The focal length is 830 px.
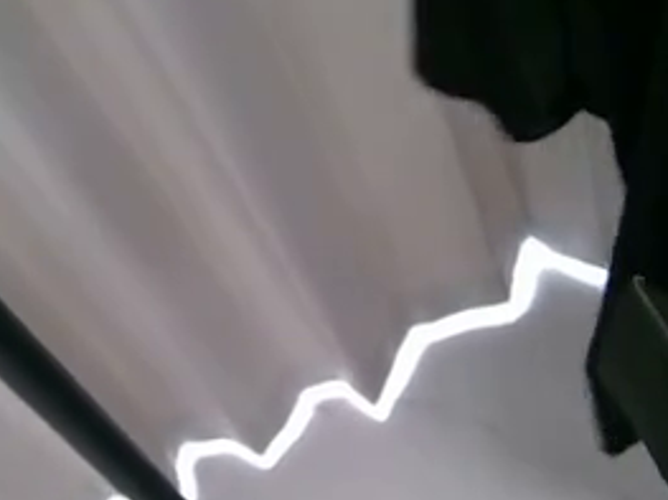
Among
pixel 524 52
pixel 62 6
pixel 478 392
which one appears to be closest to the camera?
pixel 524 52

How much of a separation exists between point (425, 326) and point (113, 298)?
1.643ft

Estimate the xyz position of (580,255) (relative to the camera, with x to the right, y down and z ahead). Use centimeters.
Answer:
(37.7, 1.2, 135.0)

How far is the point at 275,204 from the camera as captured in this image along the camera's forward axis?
120.0cm

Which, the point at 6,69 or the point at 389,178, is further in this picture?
the point at 389,178

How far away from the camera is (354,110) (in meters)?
1.167

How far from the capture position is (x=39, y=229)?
3.444ft

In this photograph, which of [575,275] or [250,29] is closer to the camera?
[250,29]

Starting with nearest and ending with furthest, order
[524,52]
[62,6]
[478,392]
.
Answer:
[524,52]
[62,6]
[478,392]

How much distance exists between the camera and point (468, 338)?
4.311ft

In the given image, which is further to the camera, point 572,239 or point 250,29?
point 572,239

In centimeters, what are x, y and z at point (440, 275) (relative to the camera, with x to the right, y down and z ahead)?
(17.1, 4.6, 139.8)

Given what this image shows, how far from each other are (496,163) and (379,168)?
19.1 cm

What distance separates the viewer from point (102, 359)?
123.3 centimetres

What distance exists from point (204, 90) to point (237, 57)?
0.057 meters

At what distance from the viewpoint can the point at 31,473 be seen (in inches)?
49.73

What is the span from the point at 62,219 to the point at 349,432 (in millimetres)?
539

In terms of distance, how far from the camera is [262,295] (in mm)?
1311

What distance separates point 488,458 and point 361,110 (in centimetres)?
51.7

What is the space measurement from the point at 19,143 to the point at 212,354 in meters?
0.502

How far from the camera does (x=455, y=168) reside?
1299 mm

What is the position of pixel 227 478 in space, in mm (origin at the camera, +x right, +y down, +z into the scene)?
(-168, 362, 1271)

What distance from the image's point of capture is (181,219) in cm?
115.4
